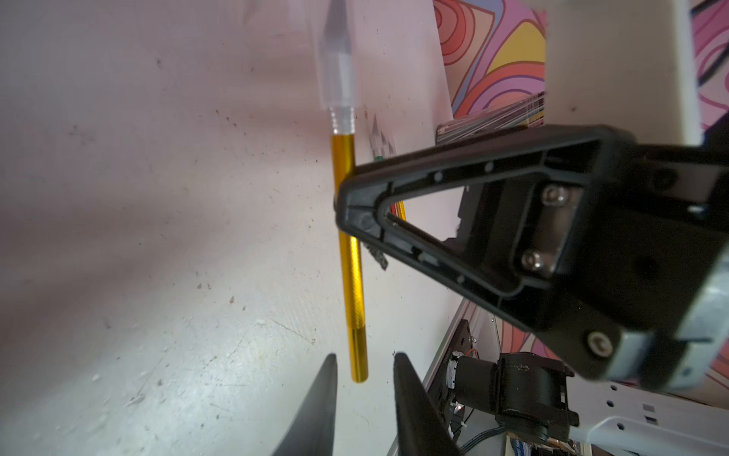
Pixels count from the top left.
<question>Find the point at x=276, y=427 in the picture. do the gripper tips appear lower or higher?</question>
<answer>Higher.</answer>
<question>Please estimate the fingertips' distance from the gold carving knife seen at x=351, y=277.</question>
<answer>Approximately 3.2 cm.</answer>
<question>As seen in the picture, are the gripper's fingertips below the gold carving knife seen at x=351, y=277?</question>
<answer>Yes.</answer>
